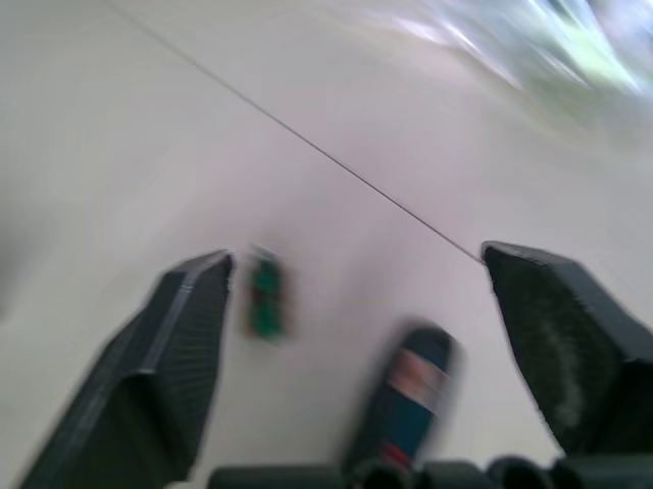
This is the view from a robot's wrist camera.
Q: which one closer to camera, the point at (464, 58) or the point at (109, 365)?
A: The point at (109, 365)
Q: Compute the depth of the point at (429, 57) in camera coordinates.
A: Roughly 0.314 m
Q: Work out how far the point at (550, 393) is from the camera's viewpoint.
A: Roughly 0.072 m
